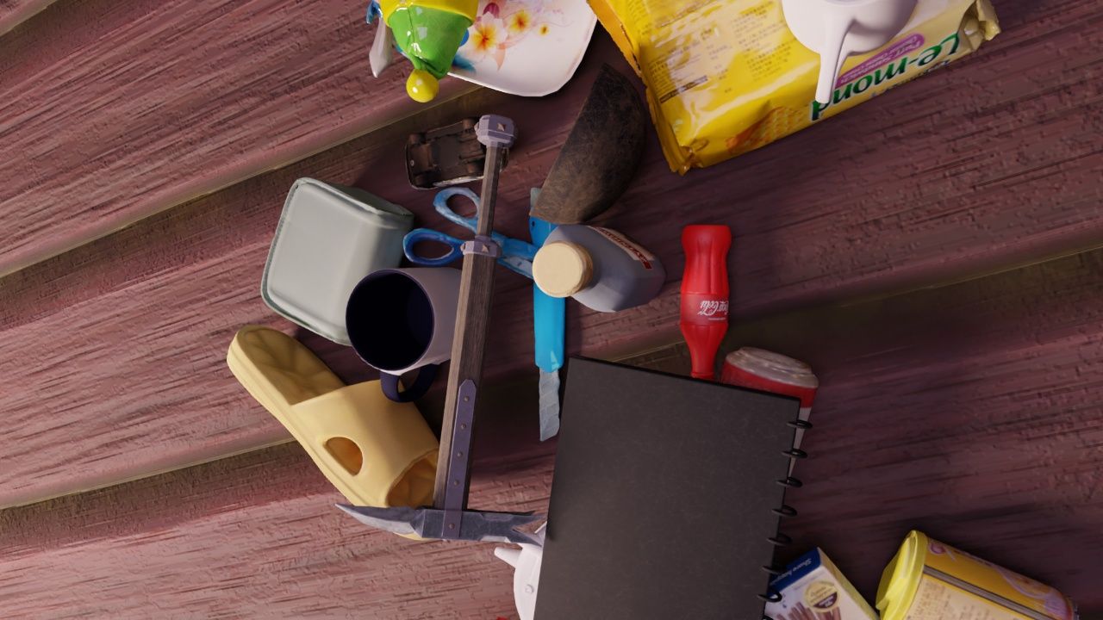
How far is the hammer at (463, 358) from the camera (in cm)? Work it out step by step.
Edges: (485, 115), (515, 544)
Real size across the line of sight: about 31.6 cm
Apparent size = sqrt((515 - 485)^2 + (544 - 115)^2) = 430 px
Focal length: about 790 px
Depth = focal length * real size / apparent size = 790 * 31.6 / 430 = 58.1 cm
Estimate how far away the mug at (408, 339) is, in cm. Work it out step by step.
Edges: (403, 268), (403, 401)
Real size across the line of sight: about 10.9 cm
Apparent size = 401 - 268 = 133 px
Depth = focal length * real size / apparent size = 790 * 10.9 / 133 = 64.7 cm
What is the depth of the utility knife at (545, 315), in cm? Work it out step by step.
Edges: (545, 221), (555, 435)
Real size across the line of sight: about 17.6 cm
Apparent size = sqrt((555 - 545)^2 + (435 - 221)^2) = 214 px
Depth = focal length * real size / apparent size = 790 * 17.6 / 214 = 65.0 cm
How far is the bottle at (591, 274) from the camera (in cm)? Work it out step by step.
Edges: (539, 249), (661, 288)
Real size across the line of sight: about 9.1 cm
Apparent size = sqrt((661 - 539)^2 + (288 - 249)^2) = 128 px
Depth = focal length * real size / apparent size = 790 * 9.1 / 128 = 56.2 cm
